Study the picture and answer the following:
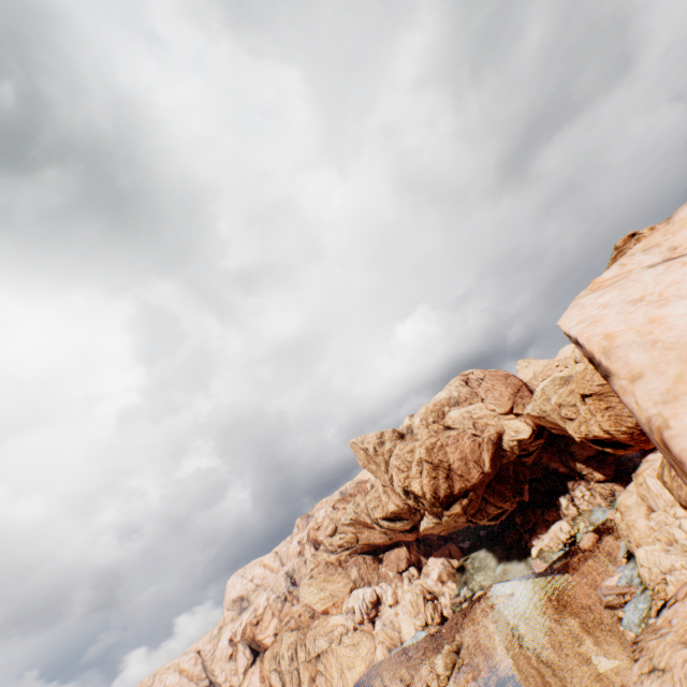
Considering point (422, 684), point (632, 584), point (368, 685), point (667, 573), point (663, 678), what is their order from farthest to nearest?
point (368, 685)
point (422, 684)
point (632, 584)
point (667, 573)
point (663, 678)

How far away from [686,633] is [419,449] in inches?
2518

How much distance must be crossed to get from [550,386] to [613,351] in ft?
235

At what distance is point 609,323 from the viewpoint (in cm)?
755

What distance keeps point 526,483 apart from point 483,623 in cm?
2904

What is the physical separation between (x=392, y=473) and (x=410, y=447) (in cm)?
755

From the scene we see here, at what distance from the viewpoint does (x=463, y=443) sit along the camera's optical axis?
73812 millimetres

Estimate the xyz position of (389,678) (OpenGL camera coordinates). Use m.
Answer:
(9.54, -70.13, -71.81)

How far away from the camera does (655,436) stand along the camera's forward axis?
5.70 m

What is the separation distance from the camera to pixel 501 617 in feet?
210

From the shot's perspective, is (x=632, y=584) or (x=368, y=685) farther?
(x=368, y=685)

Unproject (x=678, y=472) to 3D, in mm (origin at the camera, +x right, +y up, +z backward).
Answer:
(5760, -2221, -5898)

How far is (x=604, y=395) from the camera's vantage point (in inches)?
2072

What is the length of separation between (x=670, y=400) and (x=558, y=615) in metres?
69.1

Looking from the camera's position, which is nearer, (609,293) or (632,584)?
(609,293)

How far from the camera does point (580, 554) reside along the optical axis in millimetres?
66250

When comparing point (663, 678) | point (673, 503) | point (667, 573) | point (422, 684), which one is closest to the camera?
point (663, 678)

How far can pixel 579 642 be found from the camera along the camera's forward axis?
45.3 meters

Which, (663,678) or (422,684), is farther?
(422,684)

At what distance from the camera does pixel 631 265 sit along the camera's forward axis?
9.62 m

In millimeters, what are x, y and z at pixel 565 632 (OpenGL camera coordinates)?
(31540, -41162, -48875)

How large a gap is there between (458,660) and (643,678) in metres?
61.9

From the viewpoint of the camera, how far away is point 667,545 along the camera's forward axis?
41750mm
